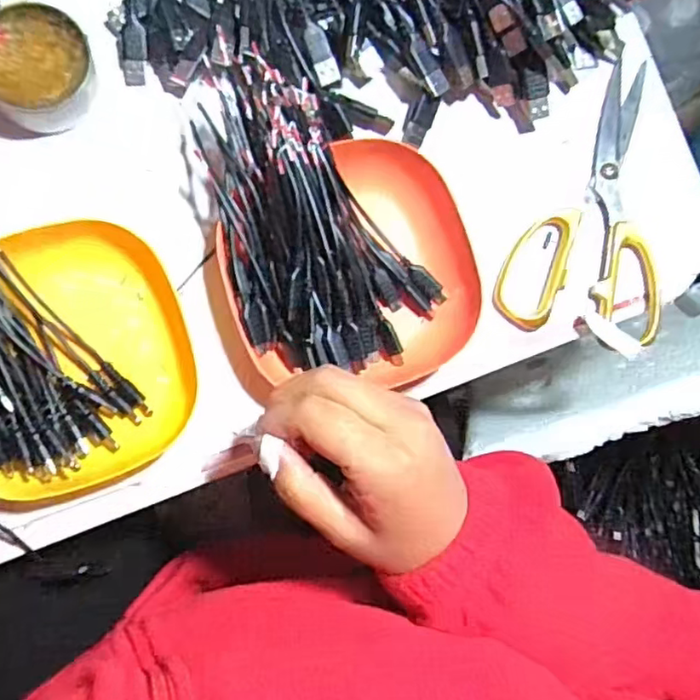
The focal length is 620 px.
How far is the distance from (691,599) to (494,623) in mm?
148

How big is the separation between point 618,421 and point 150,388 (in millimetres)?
326

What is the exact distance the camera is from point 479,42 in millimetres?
358

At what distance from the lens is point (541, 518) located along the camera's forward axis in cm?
31.6

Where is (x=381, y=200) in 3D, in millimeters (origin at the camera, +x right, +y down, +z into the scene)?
(18, -87, 363)

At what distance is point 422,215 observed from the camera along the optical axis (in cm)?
36.1

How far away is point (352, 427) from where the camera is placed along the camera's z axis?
0.271m

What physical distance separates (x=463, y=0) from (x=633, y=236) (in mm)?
171

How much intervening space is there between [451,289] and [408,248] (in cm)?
3.6

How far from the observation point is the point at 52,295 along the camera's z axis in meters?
0.351

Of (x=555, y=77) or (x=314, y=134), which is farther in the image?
(x=555, y=77)

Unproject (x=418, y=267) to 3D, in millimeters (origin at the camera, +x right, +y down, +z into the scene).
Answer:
(41, -49, 369)

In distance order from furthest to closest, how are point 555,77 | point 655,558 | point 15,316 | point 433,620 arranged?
point 655,558 → point 555,77 → point 15,316 → point 433,620

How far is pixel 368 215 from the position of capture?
366 mm

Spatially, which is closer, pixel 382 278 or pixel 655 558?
pixel 382 278

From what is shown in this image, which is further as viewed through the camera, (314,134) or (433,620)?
(314,134)

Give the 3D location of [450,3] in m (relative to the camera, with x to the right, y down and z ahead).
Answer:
(0.057, -0.197, 0.354)

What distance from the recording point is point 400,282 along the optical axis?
1.217ft

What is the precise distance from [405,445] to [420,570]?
0.211 ft

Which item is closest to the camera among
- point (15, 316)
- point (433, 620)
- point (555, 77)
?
point (433, 620)

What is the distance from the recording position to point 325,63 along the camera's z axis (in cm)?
36.4

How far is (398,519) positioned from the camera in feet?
0.913

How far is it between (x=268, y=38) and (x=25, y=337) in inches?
8.52
